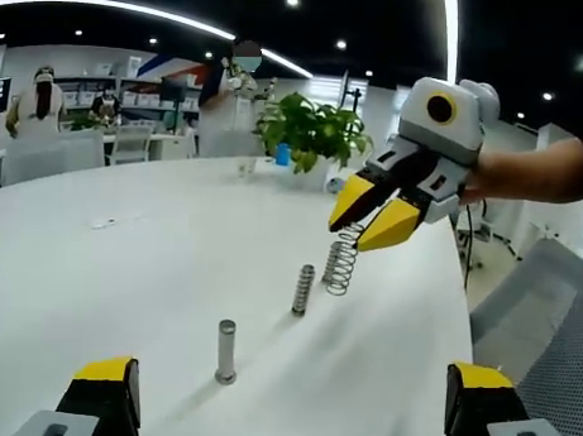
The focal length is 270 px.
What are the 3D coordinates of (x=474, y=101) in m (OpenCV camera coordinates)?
(0.146, -0.099, 0.165)

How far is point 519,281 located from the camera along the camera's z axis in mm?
265

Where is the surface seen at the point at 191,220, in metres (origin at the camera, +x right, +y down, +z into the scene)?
(-0.189, 0.003, 0.484)

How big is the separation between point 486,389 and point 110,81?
5.41 metres

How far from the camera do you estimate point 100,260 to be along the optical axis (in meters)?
0.29

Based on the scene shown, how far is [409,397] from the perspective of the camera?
17.5cm

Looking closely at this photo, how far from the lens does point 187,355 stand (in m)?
0.19

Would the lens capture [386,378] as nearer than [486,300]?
Yes

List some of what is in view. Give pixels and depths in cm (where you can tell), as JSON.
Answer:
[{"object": "bare pin", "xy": [227, 351], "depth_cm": 16.6}, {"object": "held spring", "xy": [340, 266]}]

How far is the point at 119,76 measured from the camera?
3584 mm

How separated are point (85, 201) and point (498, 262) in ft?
14.39

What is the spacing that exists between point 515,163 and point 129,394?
0.37 metres

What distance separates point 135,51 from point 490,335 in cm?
582.0

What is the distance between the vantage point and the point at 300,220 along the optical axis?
1.934ft

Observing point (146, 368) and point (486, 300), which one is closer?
point (146, 368)

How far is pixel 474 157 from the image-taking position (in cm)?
19.1

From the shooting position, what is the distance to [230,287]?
301 mm

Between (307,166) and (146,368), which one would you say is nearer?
(146,368)
